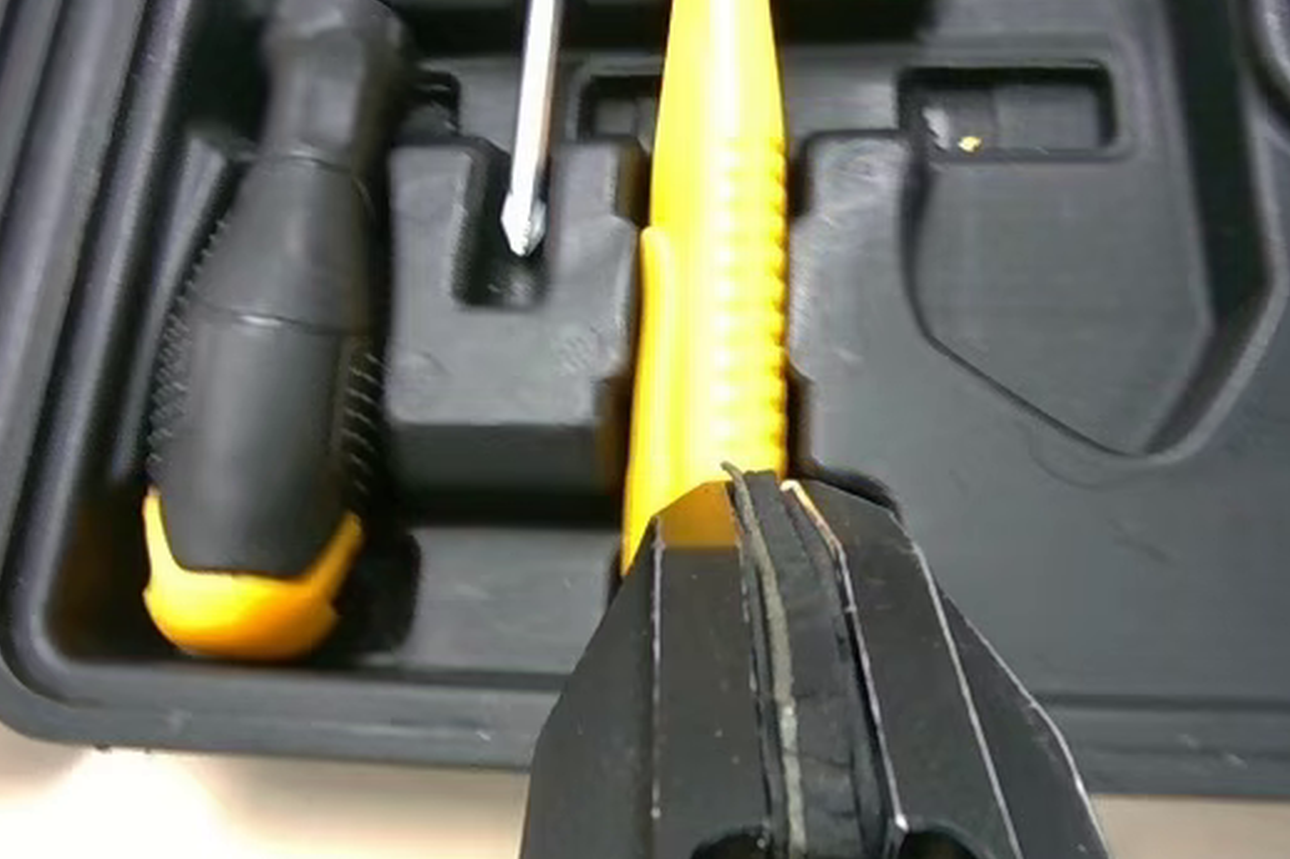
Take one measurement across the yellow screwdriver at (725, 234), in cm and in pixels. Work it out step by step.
Actual span ≈ 1.6 cm
Edges: (646, 229), (785, 239)
Span in pixels = √((785 − 646)² + (239 − 229)²) = 139 px
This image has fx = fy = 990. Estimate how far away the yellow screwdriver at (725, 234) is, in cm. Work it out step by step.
Distance from the camera = focal length × actual span / span in pixels = 990 × 1.6 / 139 = 11.4 cm
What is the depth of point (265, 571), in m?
0.102
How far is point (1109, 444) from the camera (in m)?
0.117
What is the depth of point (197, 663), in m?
0.103
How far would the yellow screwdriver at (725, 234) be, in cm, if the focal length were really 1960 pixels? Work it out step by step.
Distance from the camera = focal length × actual span / span in pixels = 1960 × 1.6 / 139 = 22.6 cm
